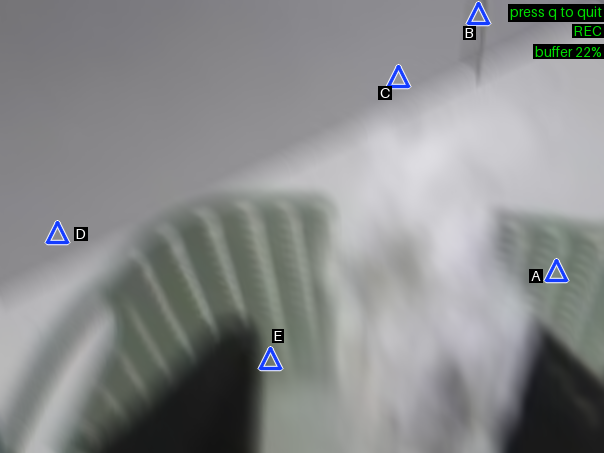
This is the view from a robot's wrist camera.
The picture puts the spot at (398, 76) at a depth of 0.368 m.
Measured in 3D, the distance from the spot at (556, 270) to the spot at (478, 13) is 0.178 m.
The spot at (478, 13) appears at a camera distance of 0.365 m.
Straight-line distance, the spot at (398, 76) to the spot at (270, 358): 0.152 m.
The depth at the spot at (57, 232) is 0.346 m.
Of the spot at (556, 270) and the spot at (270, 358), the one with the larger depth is the spot at (270, 358).
